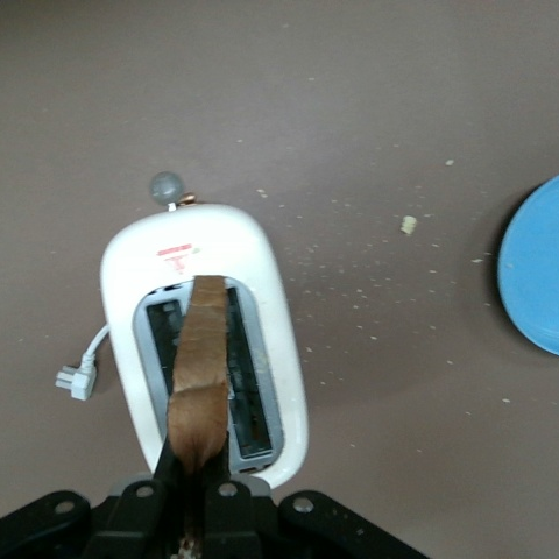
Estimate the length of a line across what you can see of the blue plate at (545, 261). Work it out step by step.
Physical span ≈ 17.0 cm
Edge pixels: (546, 184), (546, 348)
Span in pixels = 348 - 184 = 164 px
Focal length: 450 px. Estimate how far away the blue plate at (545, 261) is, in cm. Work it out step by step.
Depth = focal length × physical span / span in pixels = 450 × 17.0 / 164 = 46.6 cm
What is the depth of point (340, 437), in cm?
50.0
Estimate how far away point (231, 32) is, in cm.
44.3
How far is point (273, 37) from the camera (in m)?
0.44
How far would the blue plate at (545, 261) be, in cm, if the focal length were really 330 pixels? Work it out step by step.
Depth = focal length × physical span / span in pixels = 330 × 17.0 / 164 = 34.2 cm
